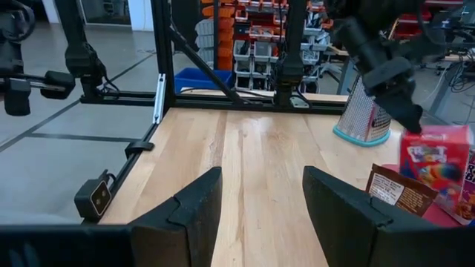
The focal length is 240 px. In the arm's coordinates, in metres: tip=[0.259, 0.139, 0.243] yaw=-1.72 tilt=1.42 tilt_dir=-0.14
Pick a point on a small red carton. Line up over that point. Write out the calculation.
Small red carton: pixel (434, 155)
Going straight down, the gripper lands: below the image
Error right in the image: about 0.273 m
Error up in the image: about 0.202 m
Image right, in the arm's axes = (cos(yaw), sin(yaw)) = (cos(-1.72), sin(-1.72)) = (-0.149, -0.989)
Image up, in the arm's axes = (-sin(yaw), cos(yaw)) = (0.989, -0.149)
Move = error right * image right + error up * image up = 0.273 * (-0.149, -0.989) + 0.202 * (0.989, -0.149) = (0.159, -0.300) m
Target = tip + move = (0.259, 0.139) + (0.159, -0.300) = (0.418, -0.161) m
Length of the move = sqrt(0.159^2 + (-0.300)^2) = 0.340 m
Already lined up (within 0.02 m)? 0.340 >= 0.02, so no
